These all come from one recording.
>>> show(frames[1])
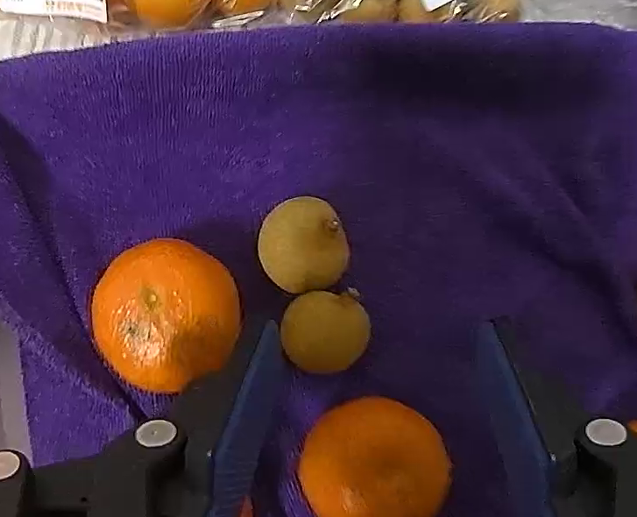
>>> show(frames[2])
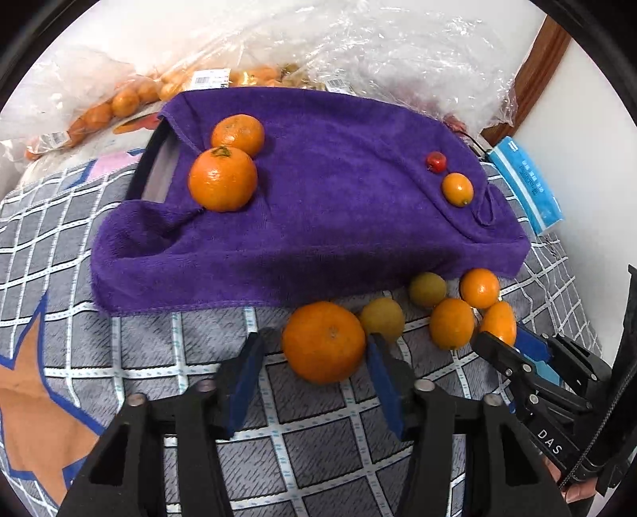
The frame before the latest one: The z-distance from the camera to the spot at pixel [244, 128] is 0.17 m.
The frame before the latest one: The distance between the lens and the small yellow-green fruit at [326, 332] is 0.15 m.
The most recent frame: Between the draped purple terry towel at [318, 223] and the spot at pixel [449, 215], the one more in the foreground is the draped purple terry towel at [318, 223].
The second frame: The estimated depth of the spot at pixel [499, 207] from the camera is 0.19 m.
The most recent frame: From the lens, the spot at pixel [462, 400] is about 0.07 m away.
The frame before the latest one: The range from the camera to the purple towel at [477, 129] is 0.19 m.
